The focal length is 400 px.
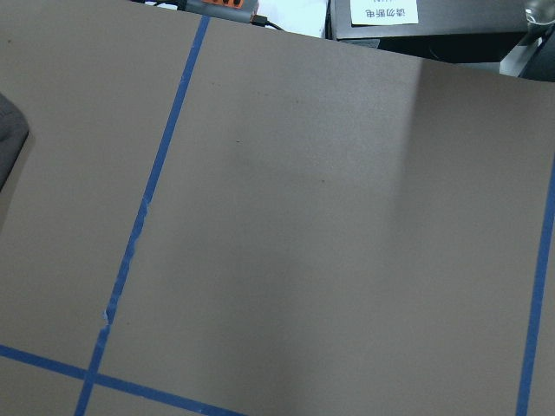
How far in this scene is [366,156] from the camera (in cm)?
41.9

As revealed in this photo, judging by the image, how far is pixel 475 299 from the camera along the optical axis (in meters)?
0.39

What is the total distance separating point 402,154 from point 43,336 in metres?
0.41

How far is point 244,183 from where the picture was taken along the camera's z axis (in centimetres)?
41.9

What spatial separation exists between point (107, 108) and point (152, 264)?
18.1cm

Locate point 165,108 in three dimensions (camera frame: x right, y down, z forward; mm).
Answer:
(-124, -107, 438)

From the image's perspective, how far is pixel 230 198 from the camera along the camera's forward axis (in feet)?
1.37

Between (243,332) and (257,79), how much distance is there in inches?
10.52

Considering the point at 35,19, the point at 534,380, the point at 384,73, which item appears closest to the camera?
the point at 534,380

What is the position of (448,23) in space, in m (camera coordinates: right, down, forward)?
(0.204, -0.219, 0.479)

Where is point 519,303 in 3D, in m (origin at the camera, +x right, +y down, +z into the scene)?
(0.232, 0.094, 0.386)

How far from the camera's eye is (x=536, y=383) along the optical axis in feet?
1.22

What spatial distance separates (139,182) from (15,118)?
0.16 metres

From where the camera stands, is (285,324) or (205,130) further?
(205,130)

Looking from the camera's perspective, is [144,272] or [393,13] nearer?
[144,272]

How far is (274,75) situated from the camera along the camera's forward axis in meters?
0.44

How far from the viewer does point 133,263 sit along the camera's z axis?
40.9 centimetres

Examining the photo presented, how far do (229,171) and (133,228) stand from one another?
0.380 ft

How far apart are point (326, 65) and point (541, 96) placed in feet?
0.75

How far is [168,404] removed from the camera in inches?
15.04

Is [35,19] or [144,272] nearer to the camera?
[144,272]

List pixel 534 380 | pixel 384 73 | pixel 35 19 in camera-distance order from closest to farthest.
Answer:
1. pixel 534 380
2. pixel 384 73
3. pixel 35 19

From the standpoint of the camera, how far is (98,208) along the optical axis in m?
0.42
